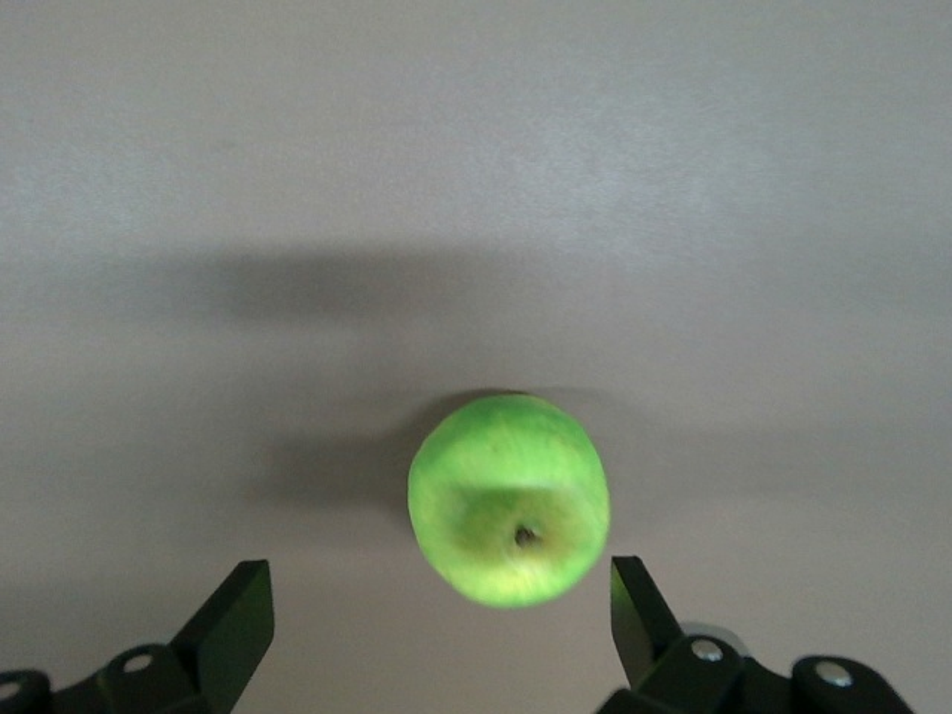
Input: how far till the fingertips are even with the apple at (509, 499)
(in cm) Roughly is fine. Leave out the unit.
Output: 3
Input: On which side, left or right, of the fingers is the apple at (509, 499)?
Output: right
